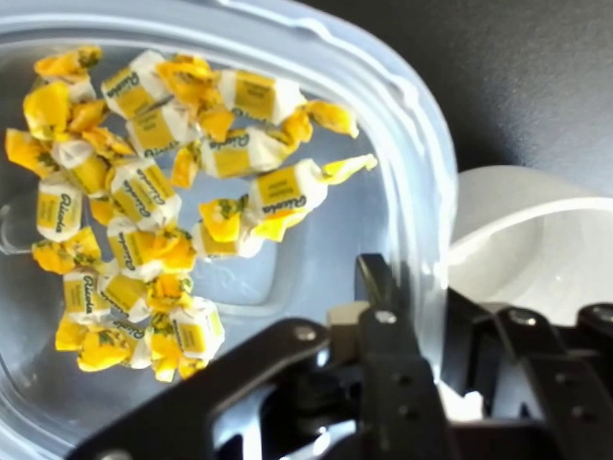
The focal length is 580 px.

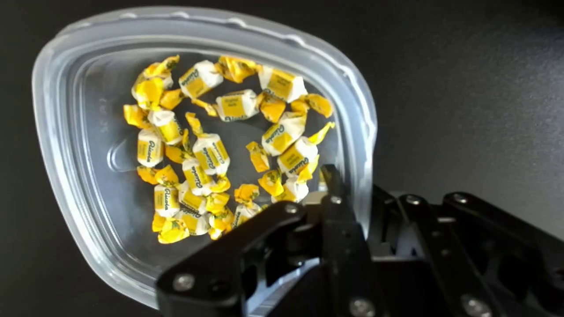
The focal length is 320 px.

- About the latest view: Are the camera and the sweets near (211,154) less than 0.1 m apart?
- No
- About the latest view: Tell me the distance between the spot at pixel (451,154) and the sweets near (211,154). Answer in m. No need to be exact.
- 0.16 m
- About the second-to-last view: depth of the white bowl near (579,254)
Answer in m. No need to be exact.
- 0.32 m
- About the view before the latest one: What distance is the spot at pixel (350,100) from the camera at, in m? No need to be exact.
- 0.14 m
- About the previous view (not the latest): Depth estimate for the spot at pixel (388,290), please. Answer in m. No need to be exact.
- 0.14 m
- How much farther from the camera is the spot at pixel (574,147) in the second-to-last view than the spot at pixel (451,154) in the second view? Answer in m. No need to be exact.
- 0.11 m
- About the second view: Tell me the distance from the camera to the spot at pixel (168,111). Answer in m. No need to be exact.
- 0.19 m
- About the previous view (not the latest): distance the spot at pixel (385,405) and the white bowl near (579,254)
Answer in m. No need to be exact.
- 0.27 m
